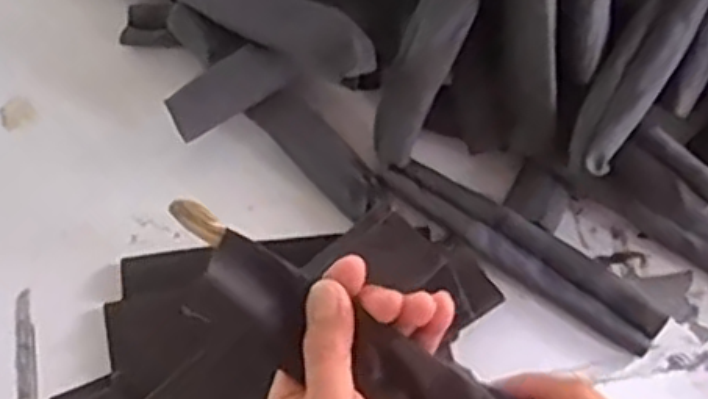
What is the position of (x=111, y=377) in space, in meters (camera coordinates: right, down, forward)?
(-0.136, 0.100, 0.502)

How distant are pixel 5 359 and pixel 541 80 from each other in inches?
13.85

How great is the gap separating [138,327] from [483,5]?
27.6cm

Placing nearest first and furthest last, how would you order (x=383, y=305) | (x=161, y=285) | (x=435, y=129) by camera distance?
1. (x=383, y=305)
2. (x=161, y=285)
3. (x=435, y=129)

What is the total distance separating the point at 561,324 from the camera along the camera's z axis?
0.54 metres

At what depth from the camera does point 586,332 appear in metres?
0.54

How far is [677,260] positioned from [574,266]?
0.231ft

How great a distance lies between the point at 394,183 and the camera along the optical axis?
1.836 feet

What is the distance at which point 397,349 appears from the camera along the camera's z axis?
41.2 cm

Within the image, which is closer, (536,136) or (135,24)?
(536,136)

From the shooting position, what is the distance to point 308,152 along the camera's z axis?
0.56 meters

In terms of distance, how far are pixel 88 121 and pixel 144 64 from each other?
53 mm

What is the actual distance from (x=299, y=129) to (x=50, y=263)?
174mm

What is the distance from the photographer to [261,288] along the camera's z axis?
0.41m

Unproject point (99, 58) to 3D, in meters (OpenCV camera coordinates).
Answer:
(-0.172, -0.095, 0.601)

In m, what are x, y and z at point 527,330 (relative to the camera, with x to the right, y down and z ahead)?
(0.102, 0.078, 0.541)

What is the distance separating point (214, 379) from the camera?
0.51 m

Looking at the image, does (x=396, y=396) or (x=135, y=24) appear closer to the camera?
(x=396, y=396)

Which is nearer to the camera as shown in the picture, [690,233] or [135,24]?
[690,233]

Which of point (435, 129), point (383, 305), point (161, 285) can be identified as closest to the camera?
point (383, 305)

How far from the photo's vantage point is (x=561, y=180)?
554mm

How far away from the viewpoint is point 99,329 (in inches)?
20.43

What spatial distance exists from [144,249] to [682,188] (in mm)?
319
